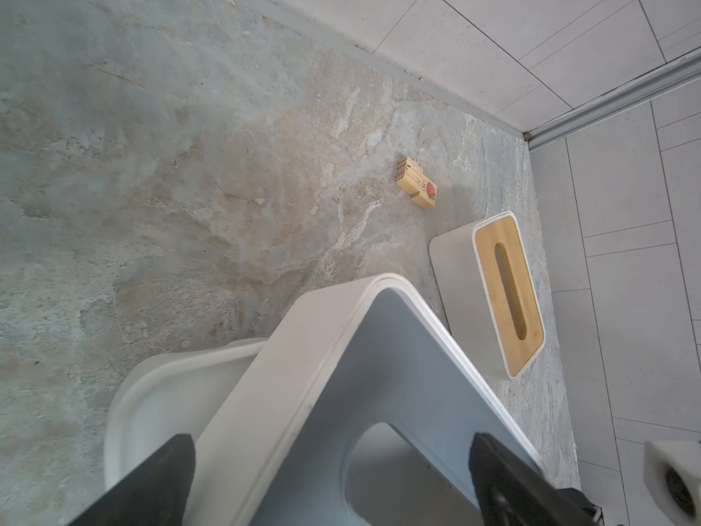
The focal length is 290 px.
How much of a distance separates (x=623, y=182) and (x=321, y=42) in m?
0.594

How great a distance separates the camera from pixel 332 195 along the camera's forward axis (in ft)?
0.968

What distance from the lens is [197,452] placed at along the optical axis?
0.301 ft

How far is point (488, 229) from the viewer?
0.365m

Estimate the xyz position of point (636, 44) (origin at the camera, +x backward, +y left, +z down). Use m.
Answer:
(-0.457, -0.405, -0.290)

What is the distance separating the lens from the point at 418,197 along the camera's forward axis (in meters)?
0.365

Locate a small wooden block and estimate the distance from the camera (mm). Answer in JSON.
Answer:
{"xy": [417, 183], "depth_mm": 361}

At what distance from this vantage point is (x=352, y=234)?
30.5 centimetres

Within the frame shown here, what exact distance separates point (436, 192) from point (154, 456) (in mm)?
397

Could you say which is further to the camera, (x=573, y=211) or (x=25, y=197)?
(x=573, y=211)

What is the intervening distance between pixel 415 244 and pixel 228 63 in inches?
10.05

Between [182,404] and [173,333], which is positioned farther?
[173,333]

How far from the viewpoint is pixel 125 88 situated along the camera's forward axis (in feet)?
0.647

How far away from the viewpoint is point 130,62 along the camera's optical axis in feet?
0.663

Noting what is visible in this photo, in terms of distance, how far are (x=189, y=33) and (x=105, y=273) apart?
0.605 ft

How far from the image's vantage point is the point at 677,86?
0.521 meters

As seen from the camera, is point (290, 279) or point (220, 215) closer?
point (220, 215)

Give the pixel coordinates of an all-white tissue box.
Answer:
[288, 377]

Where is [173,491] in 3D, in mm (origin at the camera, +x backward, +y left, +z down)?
(-74, 48, 58)
